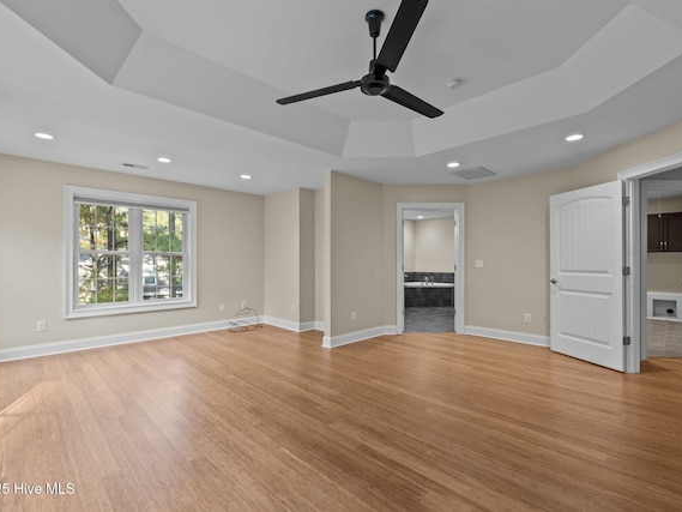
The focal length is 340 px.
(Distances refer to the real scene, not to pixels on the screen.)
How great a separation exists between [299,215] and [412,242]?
16.9ft

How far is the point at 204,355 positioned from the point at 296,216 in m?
2.63

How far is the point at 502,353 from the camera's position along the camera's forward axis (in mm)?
4330

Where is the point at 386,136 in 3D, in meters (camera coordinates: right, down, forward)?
(0.53, -1.39, 3.95)

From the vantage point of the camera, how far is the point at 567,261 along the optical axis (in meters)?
4.14

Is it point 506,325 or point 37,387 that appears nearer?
point 37,387

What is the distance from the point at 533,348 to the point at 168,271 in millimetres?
5562

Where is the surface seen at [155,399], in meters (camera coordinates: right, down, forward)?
(-1.56, 1.21, 2.93)

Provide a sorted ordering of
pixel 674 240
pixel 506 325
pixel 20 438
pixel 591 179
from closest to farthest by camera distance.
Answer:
pixel 20 438 → pixel 591 179 → pixel 506 325 → pixel 674 240

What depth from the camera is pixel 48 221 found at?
172 inches

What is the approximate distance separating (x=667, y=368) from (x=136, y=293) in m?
6.81

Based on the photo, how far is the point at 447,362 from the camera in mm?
3938

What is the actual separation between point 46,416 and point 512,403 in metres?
3.63

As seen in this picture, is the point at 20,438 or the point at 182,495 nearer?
the point at 182,495

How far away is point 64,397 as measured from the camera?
299 cm

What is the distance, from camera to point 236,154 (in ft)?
13.2

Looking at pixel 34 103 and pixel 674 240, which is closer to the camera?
pixel 34 103

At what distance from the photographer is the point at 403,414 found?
2620 mm

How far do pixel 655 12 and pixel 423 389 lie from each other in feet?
10.2

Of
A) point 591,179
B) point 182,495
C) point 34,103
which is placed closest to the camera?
point 182,495

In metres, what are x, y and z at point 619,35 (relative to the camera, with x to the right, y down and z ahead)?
(1.87, -1.48, 2.26)

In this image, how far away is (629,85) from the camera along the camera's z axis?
2432 mm

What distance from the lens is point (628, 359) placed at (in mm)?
3511
